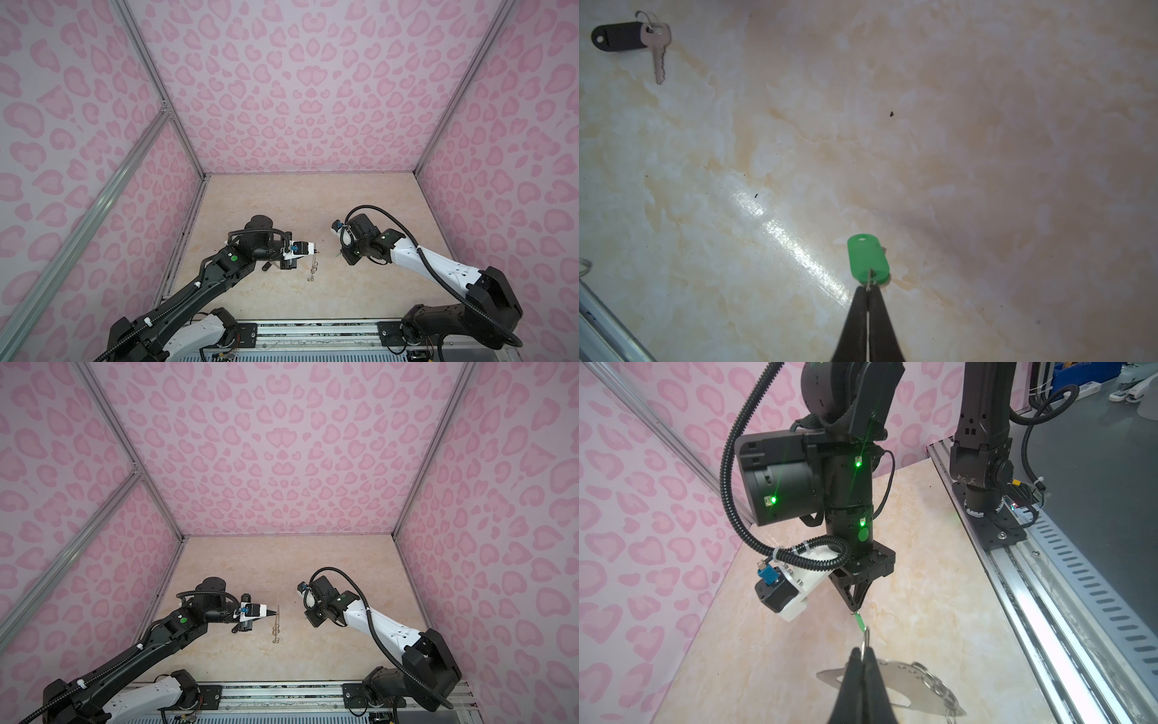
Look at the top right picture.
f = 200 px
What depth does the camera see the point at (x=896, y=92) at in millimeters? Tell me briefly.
Roughly 181mm.
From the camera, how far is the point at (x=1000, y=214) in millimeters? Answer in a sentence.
That's 174mm.
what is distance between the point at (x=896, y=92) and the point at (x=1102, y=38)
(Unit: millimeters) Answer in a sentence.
They're about 181mm apart.
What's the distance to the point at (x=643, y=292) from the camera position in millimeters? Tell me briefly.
Roughly 188mm from the viewpoint.
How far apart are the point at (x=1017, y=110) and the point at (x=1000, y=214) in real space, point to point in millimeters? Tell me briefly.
Roughly 85mm in a straight line.
